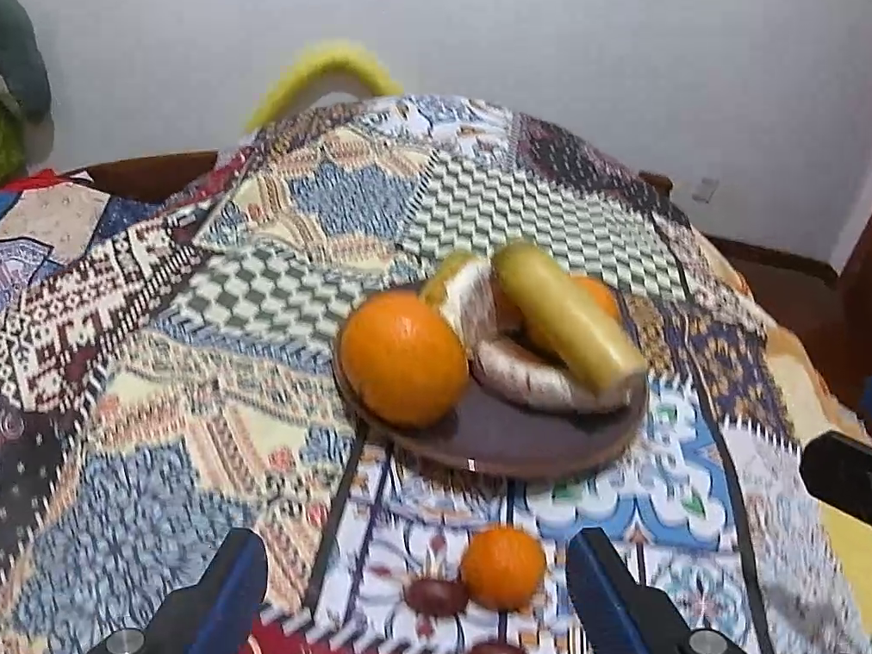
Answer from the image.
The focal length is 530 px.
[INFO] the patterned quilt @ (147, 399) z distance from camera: 26 cm.
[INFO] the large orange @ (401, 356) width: 6 cm.
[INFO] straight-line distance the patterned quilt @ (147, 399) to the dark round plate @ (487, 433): 19 cm.
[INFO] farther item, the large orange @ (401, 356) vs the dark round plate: The dark round plate.
